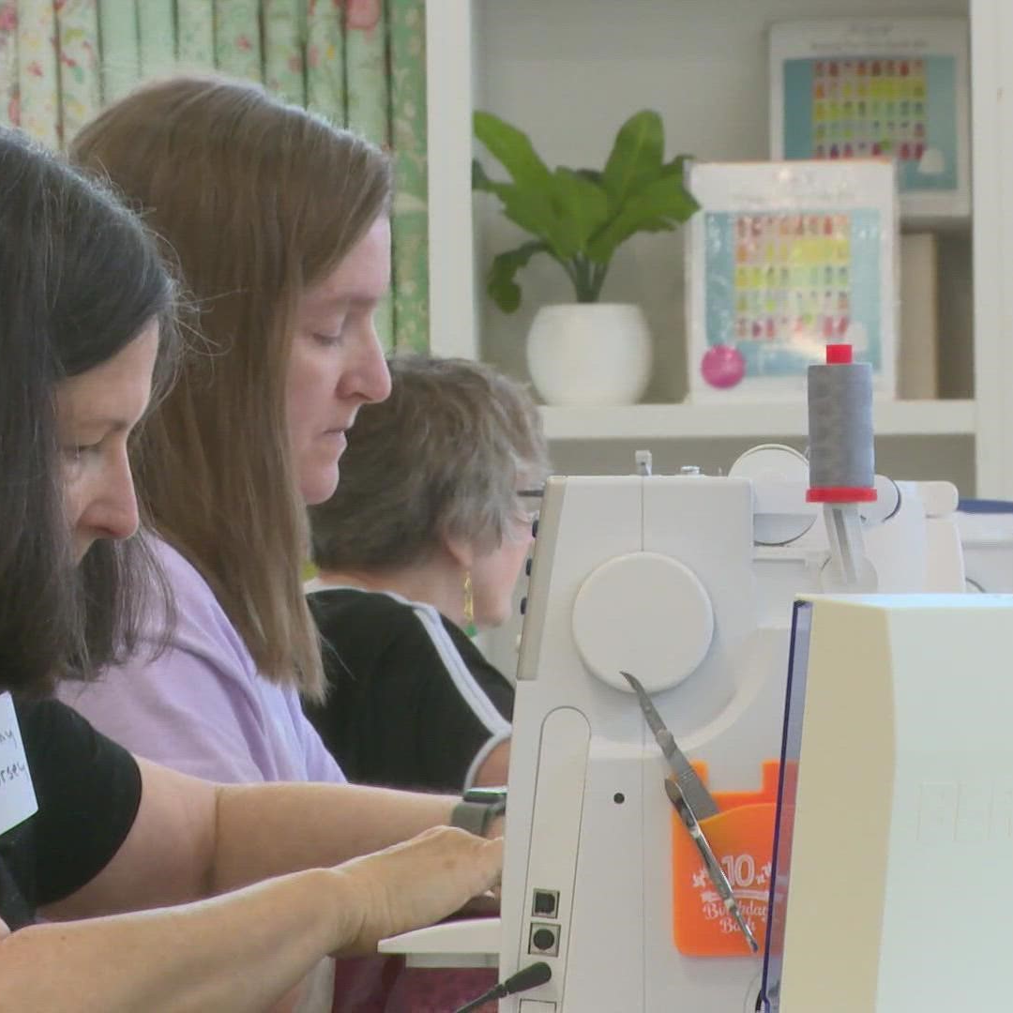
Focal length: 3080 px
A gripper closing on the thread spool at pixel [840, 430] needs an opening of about 0.1 ft.
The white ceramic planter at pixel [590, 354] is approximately 0.4 ft in width.
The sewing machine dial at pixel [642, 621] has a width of 0.2 ft.
